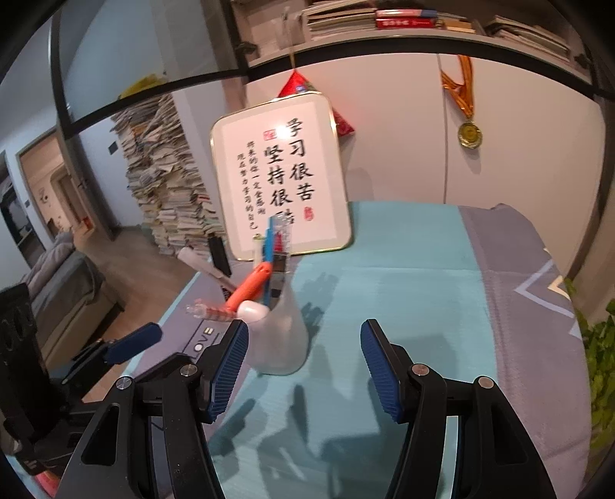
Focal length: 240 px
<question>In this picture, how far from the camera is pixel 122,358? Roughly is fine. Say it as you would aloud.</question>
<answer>one hundred thirty-nine millimetres</answer>
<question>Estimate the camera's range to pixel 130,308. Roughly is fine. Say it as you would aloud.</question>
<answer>one thousand two hundred two millimetres</answer>
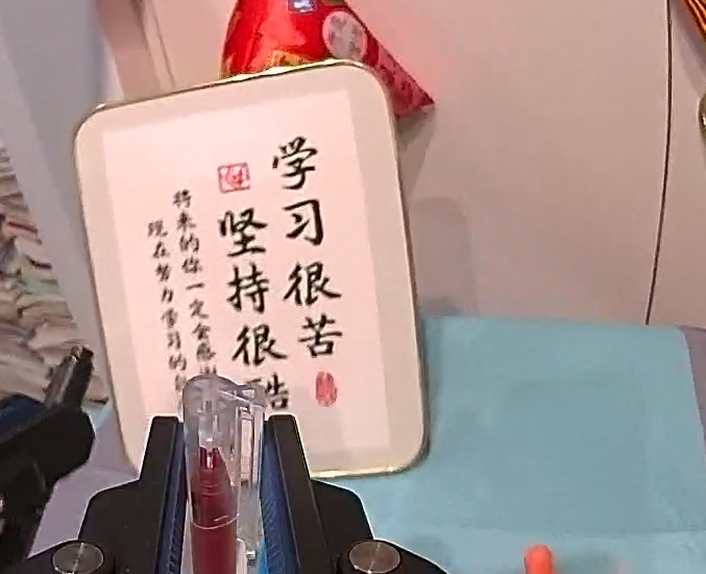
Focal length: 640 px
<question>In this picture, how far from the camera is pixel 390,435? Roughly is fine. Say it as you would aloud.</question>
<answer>three hundred seventy-seven millimetres</answer>
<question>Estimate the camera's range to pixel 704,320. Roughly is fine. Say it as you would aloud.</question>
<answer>six hundred thirty millimetres</answer>
